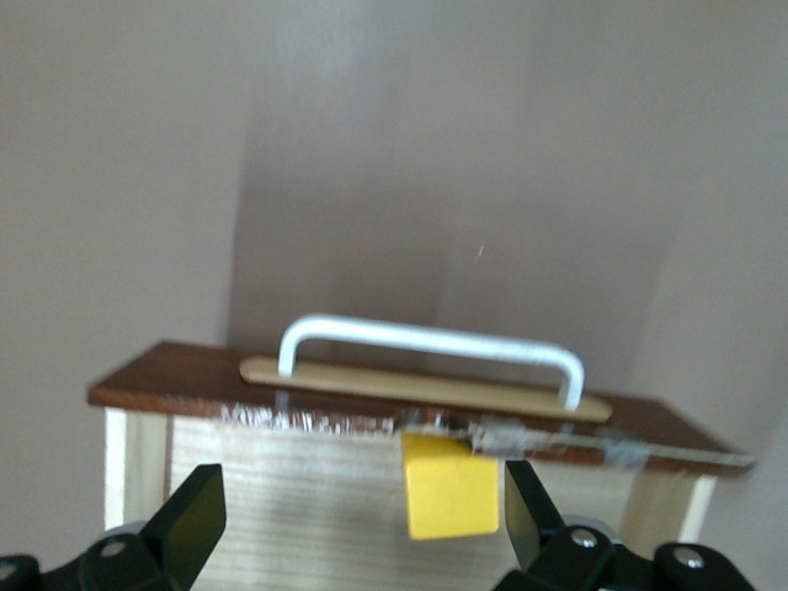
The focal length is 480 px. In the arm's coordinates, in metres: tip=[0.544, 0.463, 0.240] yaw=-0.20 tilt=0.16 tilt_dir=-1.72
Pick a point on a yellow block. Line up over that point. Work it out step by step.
Yellow block: at (451, 493)
Where the gripper would land: (378, 291)
Offset right in the image ≈ 0.039 m
Offset up in the image ≈ -0.063 m
Image right, in the arm's axes = (cos(yaw), sin(yaw)) = (cos(-0.20), sin(-0.20)) = (0.980, -0.199)
Image up, in the arm's axes = (-sin(yaw), cos(yaw)) = (0.199, 0.980)
Move = offset right × image right + offset up × image up = 0.039 × (0.980, -0.199) + (-0.063) × (0.199, 0.980) = (0.026, -0.070) m
New position = tip + move = (0.544, 0.463) + (0.026, -0.070) = (0.570, 0.393) m
Length of the move = √(0.026² + (-0.070)²) = 0.075 m
Lined up before moving (within 0.02 m)? 0.075 ≥ 0.02, so no
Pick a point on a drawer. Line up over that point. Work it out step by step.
Drawer: at (369, 511)
Where the gripper would land: (378, 291)
Offset right in the image ≈ -0.006 m
Offset up in the image ≈ -0.115 m
Image right, in the arm's axes = (cos(yaw), sin(yaw)) = (cos(-0.20), sin(-0.20)) = (0.980, -0.199)
Image up, in the arm's axes = (-sin(yaw), cos(yaw)) = (0.199, 0.980)
Move = offset right × image right + offset up × image up = -0.006 × (0.980, -0.199) + (-0.115) × (0.199, 0.980) = (-0.029, -0.112) m
New position = tip + move = (0.544, 0.463) + (-0.029, -0.112) = (0.515, 0.351) m
Length of the move = √((-0.029)² + (-0.112)²) = 0.116 m
Lined up before moving (within 0.02 m)? 0.116 ≥ 0.02, so no
